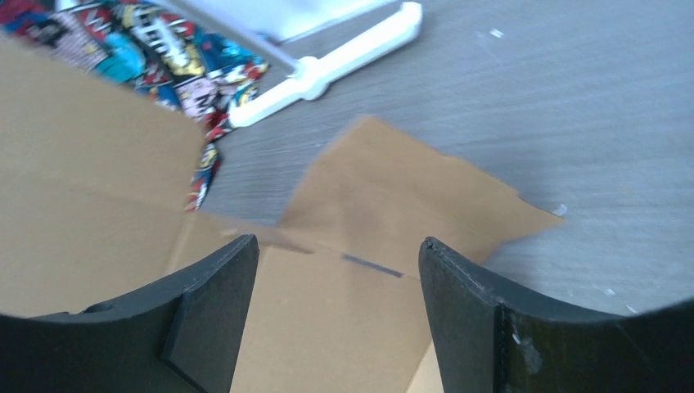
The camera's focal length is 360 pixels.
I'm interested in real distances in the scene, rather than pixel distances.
From point (548,163) to point (436,114) it is one hundred thirty-four millimetres.
Of point (333,65) and point (436,114), the one with the larger depth is point (333,65).
By my estimate, point (144,322) is sixty-six millimetres from the camera.
The estimated depth of point (548,163) from the camera is three hundred nineteen millimetres.
